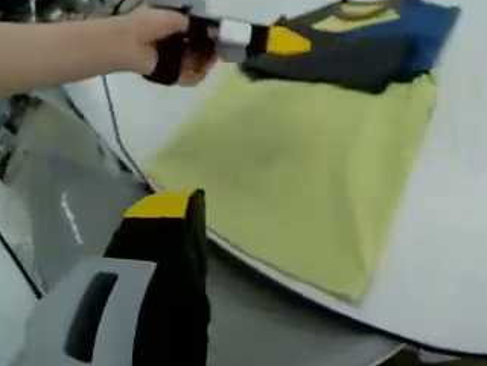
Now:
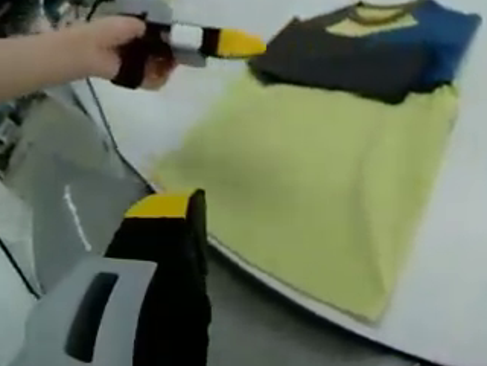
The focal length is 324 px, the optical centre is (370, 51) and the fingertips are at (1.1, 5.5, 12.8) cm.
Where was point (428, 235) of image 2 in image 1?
[408, 219]
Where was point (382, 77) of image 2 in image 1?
[364, 68]
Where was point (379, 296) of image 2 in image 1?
[361, 276]
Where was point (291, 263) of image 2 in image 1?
[278, 246]
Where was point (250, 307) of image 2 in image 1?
[239, 291]
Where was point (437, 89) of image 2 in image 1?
[416, 78]
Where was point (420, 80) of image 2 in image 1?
[400, 70]
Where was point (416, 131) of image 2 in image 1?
[396, 120]
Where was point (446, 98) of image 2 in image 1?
[425, 87]
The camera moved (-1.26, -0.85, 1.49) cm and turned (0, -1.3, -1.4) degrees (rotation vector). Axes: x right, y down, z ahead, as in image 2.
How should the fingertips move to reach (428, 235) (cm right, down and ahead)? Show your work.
Same point in image 1: (408, 219)
Lens distortion: too large to triangulate
Depth by eye ≈ 22.0 cm
Right of the camera ≈ 4.5 cm
Down from the camera ≈ 14.3 cm
From the fingertips = (right, down, depth) - fingertips = (4.5, 14.3, 22.0) - (1.1, 5.5, 12.8) = (3.4, 8.8, 9.2) cm
Between the fingers? no
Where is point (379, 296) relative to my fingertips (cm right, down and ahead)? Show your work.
Same point in image 1: (361, 276)
Lens distortion: too large to triangulate
Depth by eye ≈ 18.7 cm
Right of the camera ≈ 0.7 cm
Down from the camera ≈ 17.8 cm
From the fingertips = (right, down, depth) - fingertips = (0.7, 17.8, 18.7) - (1.1, 5.5, 12.8) = (-0.4, 12.3, 5.9) cm
Between the fingers? no
